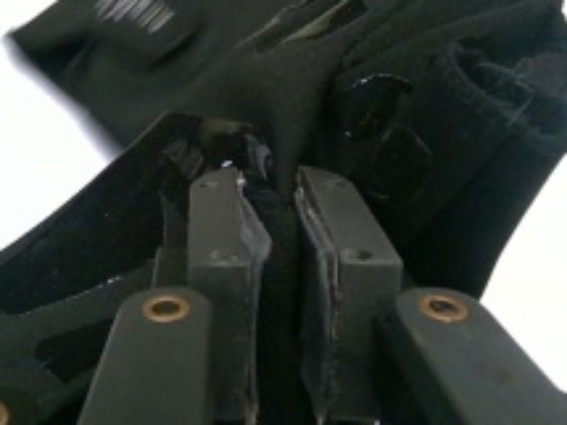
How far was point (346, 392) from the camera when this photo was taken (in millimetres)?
79

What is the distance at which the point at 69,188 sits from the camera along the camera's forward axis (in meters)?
0.193

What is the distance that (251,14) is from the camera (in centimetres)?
20.9

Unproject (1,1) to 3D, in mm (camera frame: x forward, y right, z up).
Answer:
(237, -125, 94)

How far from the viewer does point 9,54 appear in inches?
8.78

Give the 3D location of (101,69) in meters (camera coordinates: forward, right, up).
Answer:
(0.206, -0.068, 0.053)

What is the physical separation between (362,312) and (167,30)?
15.6 cm

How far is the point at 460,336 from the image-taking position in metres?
0.069

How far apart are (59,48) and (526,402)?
205 mm

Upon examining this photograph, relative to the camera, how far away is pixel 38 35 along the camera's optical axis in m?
0.213

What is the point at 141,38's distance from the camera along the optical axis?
0.201 metres

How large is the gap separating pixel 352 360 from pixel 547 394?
25 millimetres

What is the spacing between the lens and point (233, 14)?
20.8cm

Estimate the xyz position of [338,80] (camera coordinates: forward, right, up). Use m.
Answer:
(0.110, 0.010, 0.025)

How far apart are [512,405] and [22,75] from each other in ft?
0.711

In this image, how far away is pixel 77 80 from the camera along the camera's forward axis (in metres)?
0.209
